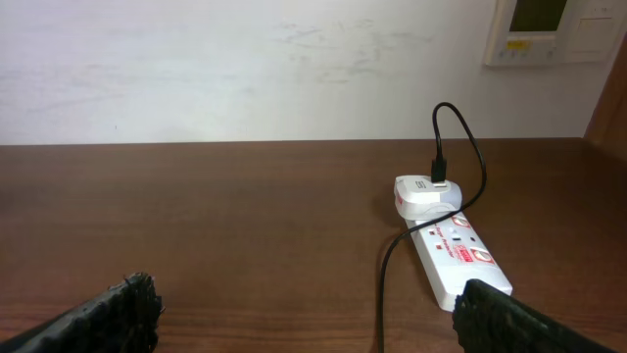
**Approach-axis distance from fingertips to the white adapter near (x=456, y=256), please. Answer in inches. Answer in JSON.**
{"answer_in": 7.0}

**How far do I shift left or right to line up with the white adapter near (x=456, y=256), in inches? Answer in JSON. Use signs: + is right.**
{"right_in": 5.5}

